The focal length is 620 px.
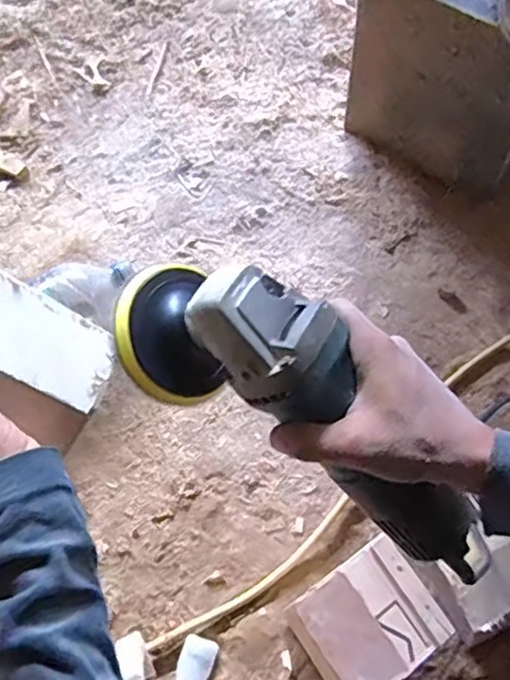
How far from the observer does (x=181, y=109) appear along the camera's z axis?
2.811ft

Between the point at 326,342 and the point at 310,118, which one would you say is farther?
the point at 310,118

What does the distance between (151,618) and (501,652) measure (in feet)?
1.110

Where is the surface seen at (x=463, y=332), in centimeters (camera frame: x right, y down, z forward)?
(24.7, -1.0, 71.7)

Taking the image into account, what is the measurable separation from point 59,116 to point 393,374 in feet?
2.364

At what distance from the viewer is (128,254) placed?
761 mm

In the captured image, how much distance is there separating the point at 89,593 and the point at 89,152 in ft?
2.233

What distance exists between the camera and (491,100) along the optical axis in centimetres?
64.7

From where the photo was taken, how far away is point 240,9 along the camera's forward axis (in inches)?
35.62

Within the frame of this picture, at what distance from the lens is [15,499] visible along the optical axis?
0.305 metres

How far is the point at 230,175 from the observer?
0.802m

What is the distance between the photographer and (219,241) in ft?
2.542

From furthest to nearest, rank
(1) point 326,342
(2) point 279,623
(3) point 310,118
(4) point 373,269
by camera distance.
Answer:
(3) point 310,118, (4) point 373,269, (2) point 279,623, (1) point 326,342

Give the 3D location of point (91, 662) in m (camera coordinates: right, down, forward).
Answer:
(-0.074, 0.146, 0.294)

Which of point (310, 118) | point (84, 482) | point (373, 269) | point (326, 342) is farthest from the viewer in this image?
point (310, 118)

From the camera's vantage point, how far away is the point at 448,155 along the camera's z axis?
74.9 cm

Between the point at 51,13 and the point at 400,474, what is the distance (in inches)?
35.11

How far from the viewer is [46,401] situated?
0.359 meters

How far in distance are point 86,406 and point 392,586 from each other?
1.129 ft

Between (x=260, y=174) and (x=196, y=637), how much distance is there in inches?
21.25

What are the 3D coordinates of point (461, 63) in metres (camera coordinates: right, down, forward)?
(0.220, -0.295, 0.629)

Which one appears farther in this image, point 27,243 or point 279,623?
point 27,243

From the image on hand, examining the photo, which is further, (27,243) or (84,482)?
(27,243)
